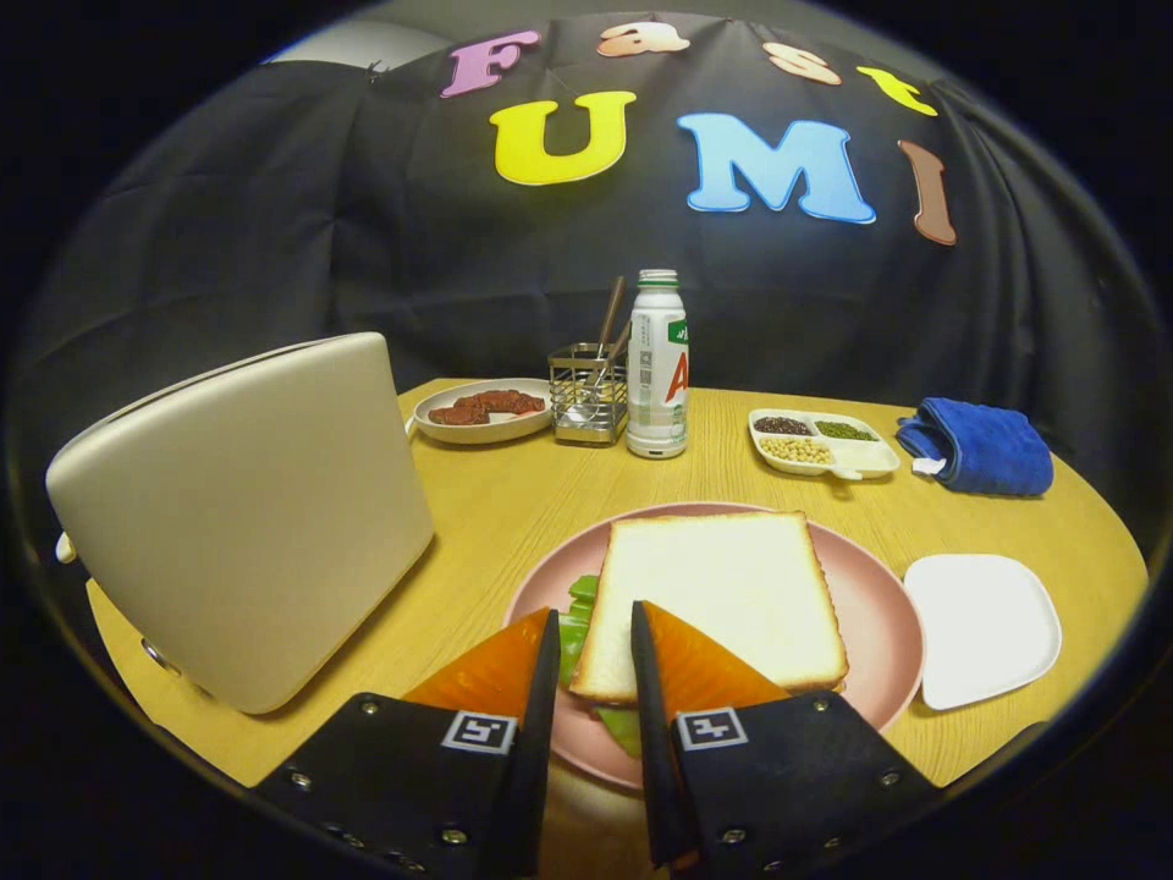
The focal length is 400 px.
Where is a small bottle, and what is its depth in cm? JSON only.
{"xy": [656, 344], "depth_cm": 34.3}
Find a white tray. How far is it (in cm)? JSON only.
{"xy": [863, 456], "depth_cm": 34.4}
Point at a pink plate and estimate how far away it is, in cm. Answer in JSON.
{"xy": [879, 625], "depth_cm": 15.4}
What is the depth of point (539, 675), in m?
0.095
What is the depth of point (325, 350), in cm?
15.5
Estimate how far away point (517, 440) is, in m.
0.448
